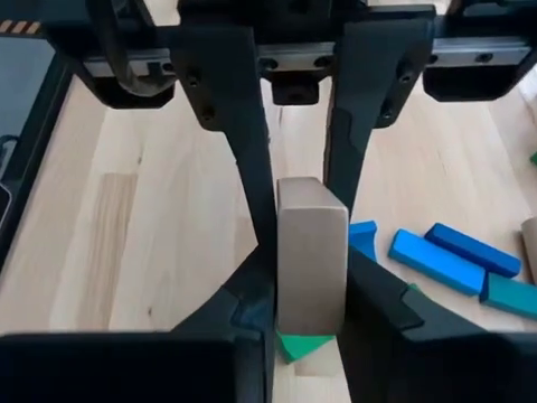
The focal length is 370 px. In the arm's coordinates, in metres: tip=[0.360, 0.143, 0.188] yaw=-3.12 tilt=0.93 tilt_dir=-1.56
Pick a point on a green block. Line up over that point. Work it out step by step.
Green block: pixel (300, 346)
Spot straight below the gripper: (297, 260)
Error right in the picture ~ 0.020 m
Error up in the picture ~ 0.008 m (measured parallel to the ground, though from here the point appears below the landing spot)
Picture right, in the arm's axes = (cos(yaw), sin(yaw)) = (cos(-3.12), sin(-3.12)) = (-1.000, -0.022)
Picture up, in the arm's axes = (-sin(yaw), cos(yaw)) = (0.022, -1.000)
Move = error right * picture right + error up * picture up = 0.020 * (-1.000, -0.022) + 0.008 * (0.022, -1.000) = (-0.020, -0.008) m
New position = tip + move = (0.360, 0.143) + (-0.020, -0.008) = (0.340, 0.135) m
Length of the move = sqrt((-0.020)**2 + (-0.008)**2) = 0.022 m
Already lined up (within 0.02 m)? 0.022 >= 0.02, so no
